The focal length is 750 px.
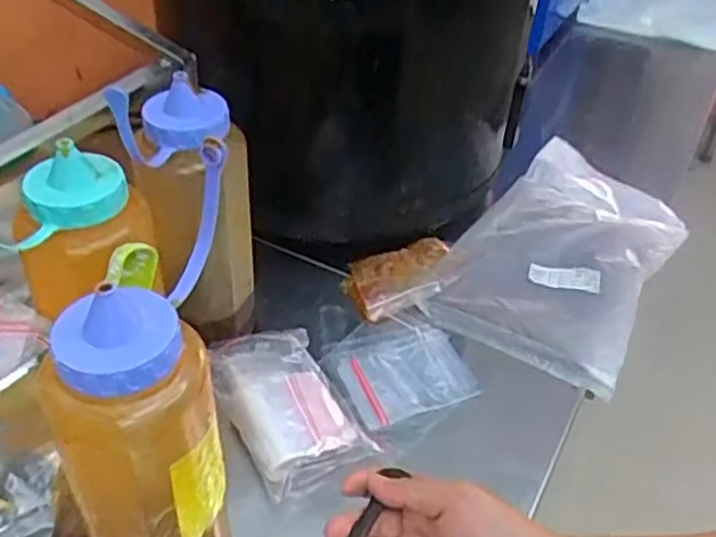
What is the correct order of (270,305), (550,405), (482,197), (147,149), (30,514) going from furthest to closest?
1. (482,197)
2. (270,305)
3. (550,405)
4. (147,149)
5. (30,514)

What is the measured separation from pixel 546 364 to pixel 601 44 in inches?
29.09

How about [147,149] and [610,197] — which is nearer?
[147,149]

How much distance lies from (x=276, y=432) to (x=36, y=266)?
0.676 ft

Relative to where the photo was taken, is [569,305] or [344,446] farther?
[569,305]

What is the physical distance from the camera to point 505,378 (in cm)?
63.0

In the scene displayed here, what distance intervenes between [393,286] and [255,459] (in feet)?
0.709

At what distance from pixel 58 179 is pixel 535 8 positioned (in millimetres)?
941

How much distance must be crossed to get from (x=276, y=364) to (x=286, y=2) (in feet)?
0.968

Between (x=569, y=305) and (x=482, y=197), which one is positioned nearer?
(x=569, y=305)

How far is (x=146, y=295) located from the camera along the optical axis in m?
0.374

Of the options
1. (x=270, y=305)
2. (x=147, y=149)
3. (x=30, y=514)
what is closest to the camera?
(x=30, y=514)

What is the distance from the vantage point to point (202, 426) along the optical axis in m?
0.421

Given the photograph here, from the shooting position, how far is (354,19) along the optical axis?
0.556 m

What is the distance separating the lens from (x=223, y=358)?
610mm

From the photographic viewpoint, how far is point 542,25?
1.270 metres

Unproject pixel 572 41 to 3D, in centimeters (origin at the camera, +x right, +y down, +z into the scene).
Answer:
(31.4, -33.3, 109.9)

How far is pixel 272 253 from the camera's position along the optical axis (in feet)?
2.402

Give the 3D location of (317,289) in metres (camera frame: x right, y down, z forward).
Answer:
(-0.039, 0.020, 0.714)

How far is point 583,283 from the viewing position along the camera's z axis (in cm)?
68.9

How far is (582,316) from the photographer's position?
2.185 feet

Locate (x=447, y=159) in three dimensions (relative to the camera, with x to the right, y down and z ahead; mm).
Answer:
(94, -114, 785)

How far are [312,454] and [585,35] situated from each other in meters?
0.880
